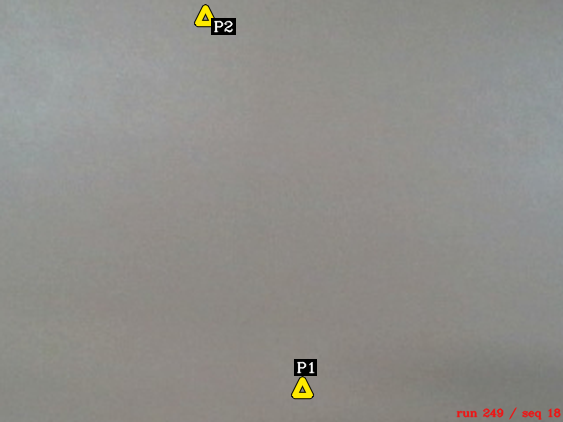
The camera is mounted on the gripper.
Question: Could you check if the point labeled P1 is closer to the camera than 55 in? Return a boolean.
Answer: True

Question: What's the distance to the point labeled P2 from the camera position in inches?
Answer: The depth is 22.3 in.

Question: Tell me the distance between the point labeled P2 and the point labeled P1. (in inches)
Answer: Just about 12.7 in.

